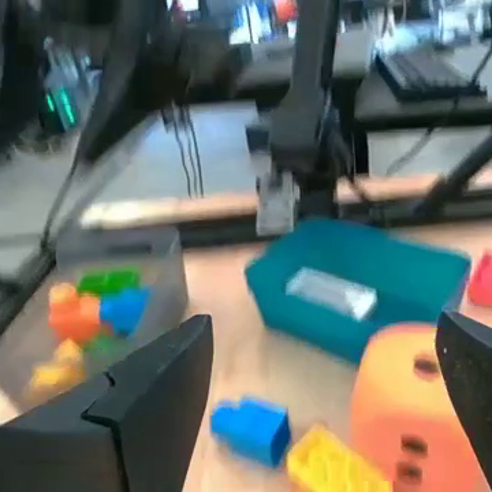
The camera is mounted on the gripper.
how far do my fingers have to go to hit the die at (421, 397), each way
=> That's 0.072 meters right, 0.114 meters down and 0.118 meters forward.
